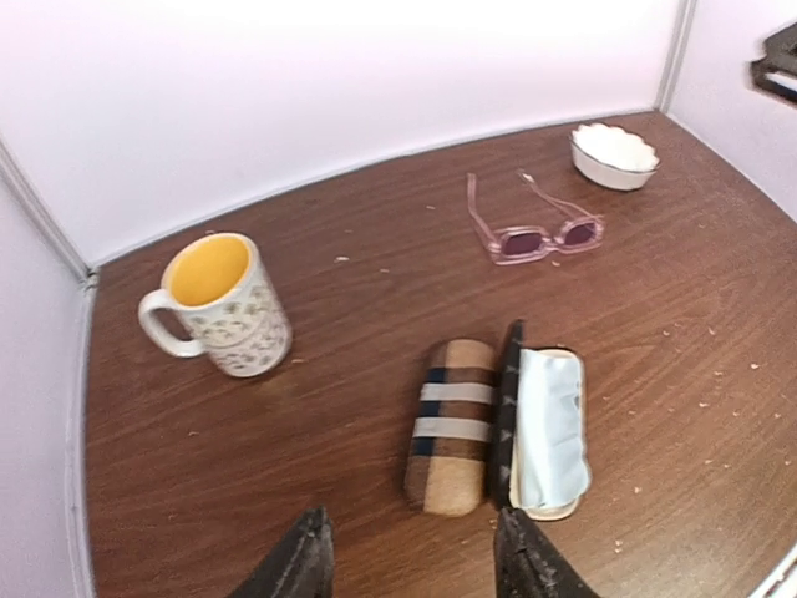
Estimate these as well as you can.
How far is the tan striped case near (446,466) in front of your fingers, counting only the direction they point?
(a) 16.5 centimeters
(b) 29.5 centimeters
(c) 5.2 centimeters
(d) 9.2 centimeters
a
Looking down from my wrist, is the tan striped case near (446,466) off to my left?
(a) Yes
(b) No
b
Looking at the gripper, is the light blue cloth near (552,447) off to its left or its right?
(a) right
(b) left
a
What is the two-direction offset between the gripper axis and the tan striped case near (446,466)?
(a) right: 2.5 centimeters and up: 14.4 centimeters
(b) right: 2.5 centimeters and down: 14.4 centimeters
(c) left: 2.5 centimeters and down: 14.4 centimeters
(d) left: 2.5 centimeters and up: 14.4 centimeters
b
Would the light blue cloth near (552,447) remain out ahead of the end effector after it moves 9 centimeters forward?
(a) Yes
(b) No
a
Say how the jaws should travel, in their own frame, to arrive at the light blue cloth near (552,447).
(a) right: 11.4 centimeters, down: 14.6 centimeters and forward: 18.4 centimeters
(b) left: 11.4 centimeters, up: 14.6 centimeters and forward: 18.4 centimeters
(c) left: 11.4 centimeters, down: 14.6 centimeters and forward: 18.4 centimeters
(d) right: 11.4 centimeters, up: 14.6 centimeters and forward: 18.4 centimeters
a
